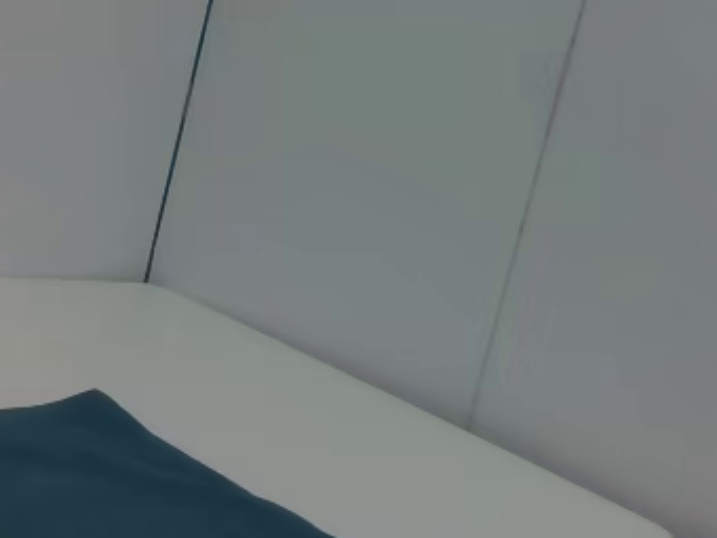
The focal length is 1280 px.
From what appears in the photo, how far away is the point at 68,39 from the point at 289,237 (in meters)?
0.263

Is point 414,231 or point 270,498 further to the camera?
point 414,231

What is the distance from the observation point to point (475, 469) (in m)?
0.930

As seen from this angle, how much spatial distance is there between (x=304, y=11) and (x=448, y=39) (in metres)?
0.161

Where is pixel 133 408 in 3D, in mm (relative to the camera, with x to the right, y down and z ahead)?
(-151, 94, 863)

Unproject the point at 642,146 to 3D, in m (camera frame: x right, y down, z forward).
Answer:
(0.210, -0.091, 0.961)

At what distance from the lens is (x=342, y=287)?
3.684 feet

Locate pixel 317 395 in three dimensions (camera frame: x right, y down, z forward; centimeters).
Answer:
(-3.2, 10.0, 101.2)

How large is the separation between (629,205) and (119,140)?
1.602 feet

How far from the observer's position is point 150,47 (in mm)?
1190

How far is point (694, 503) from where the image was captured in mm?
924

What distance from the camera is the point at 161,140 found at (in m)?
1.232

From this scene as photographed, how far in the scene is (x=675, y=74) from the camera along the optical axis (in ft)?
3.108

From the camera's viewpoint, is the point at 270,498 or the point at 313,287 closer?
the point at 270,498

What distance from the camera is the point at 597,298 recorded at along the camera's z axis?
97.6cm

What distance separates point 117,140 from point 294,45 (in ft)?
0.617

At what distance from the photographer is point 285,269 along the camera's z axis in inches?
45.76

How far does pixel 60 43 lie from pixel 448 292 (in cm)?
40.1

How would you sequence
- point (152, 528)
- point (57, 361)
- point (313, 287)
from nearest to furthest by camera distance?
point (152, 528) < point (57, 361) < point (313, 287)

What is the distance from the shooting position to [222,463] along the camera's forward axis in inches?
31.50

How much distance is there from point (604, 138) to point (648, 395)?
19.6 cm

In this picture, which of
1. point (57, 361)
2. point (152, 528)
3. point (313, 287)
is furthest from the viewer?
point (313, 287)

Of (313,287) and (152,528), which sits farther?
(313,287)
